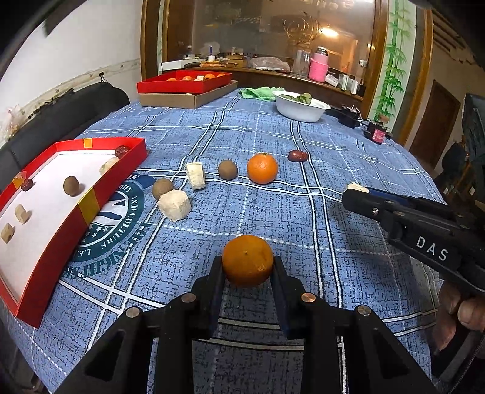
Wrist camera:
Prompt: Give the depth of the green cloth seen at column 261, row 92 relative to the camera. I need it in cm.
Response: 51.3

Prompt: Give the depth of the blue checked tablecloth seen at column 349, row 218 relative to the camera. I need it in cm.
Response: 18.1

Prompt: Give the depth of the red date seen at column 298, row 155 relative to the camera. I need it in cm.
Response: 24.6

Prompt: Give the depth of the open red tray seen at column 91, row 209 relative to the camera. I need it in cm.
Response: 14.0

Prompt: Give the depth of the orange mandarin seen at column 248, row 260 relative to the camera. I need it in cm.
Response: 10.3

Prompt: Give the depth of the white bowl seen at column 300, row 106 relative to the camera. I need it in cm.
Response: 34.8

